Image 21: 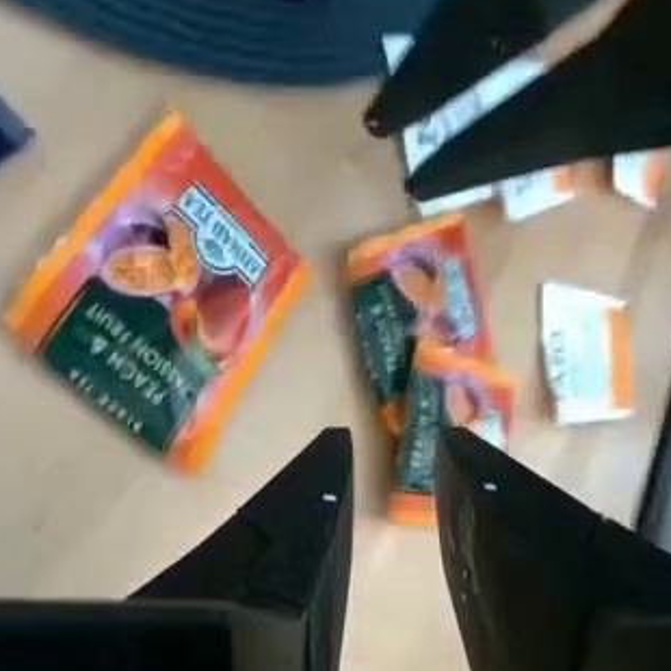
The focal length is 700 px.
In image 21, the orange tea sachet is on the left.
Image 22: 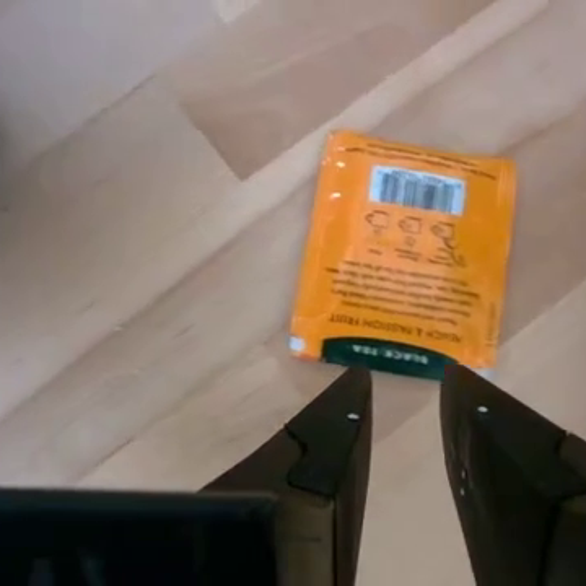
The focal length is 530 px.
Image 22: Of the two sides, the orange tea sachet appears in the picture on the right.
